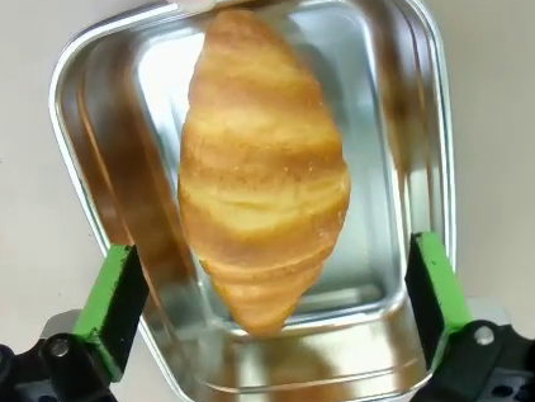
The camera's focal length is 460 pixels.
Input: The camera is staying still. Which way should the tray at (x=367, y=36) move so it's centred from side to side in the photo?
A. right
B. left
Output: B.
Input: If the bread at (x=265, y=181) were picked up and set down at the tray at (x=367, y=36), which way would it have moved across the image: left or right?
A. right
B. left
Output: A.
Input: To reach the bread at (x=265, y=181) in this image, which way should the tray at (x=367, y=36) go vertically?
A. down
B. up
Output: A.
Input: Is the bread at (x=265, y=181) too wide for fingers limited to a 28 millimetres opening?
A. Yes
B. No
Output: A.
